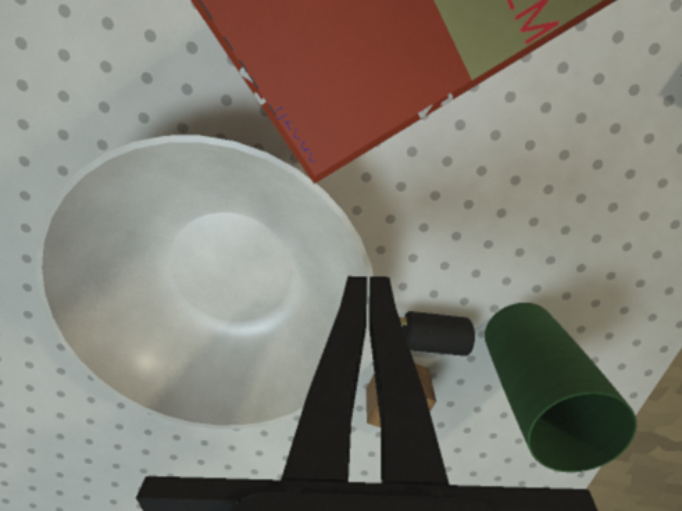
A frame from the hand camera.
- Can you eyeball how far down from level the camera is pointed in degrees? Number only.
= 65
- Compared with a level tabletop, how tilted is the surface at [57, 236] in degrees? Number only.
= 62
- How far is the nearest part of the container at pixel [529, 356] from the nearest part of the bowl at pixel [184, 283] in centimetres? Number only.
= 8
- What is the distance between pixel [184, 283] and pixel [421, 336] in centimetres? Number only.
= 15
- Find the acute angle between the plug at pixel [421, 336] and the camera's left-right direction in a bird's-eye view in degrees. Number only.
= 6
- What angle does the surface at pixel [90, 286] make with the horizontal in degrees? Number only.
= 50
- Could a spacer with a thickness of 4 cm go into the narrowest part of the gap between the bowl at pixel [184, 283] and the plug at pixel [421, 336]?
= Nope.
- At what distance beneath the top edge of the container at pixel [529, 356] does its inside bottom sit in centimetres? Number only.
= 8
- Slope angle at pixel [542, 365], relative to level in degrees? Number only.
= 89
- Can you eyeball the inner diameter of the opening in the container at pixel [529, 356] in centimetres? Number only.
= 5
